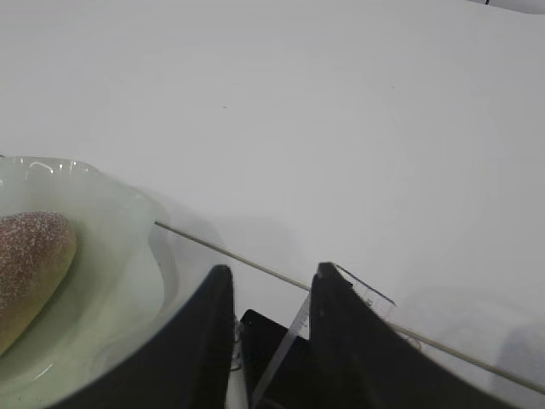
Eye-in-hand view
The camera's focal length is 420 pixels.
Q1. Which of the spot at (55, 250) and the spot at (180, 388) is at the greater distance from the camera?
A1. The spot at (55, 250) is the farther one.

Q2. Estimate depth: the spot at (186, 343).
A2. I'd estimate 7.9 cm.

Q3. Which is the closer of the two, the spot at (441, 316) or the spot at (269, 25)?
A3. The spot at (441, 316) is closer to the camera.

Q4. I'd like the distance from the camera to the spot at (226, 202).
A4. 36.3 cm or so.

